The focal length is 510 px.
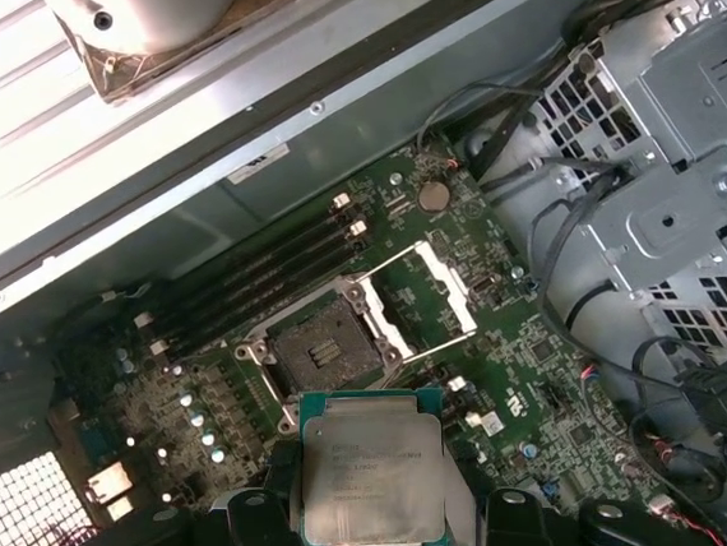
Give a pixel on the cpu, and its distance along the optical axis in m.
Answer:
(369,471), 0.155 m

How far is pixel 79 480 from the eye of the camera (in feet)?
0.96

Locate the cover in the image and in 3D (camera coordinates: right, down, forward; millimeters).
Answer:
(450, 286), at (57, 9, 333)

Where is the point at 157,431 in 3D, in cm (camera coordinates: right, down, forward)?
(-13.4, 10.4, 32.5)

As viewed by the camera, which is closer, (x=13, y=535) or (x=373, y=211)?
(x=13, y=535)

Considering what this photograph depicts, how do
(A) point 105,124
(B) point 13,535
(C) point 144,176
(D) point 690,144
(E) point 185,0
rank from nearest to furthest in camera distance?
1. (C) point 144,176
2. (B) point 13,535
3. (D) point 690,144
4. (E) point 185,0
5. (A) point 105,124

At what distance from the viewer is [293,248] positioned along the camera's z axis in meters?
0.33

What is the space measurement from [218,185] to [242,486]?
7.96 inches

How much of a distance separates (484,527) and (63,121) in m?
0.39

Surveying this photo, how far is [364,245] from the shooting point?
32.3cm

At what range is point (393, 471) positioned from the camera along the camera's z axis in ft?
0.51

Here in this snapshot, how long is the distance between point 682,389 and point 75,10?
43.6 cm

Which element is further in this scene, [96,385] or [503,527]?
[96,385]

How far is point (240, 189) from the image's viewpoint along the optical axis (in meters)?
0.24

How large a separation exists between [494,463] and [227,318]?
0.643 feet

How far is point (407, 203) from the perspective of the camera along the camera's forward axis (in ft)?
1.10

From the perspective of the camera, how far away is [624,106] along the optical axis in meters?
0.27

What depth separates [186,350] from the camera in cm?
32.5

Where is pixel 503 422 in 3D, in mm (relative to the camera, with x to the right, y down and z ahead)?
(90, 97, 330)
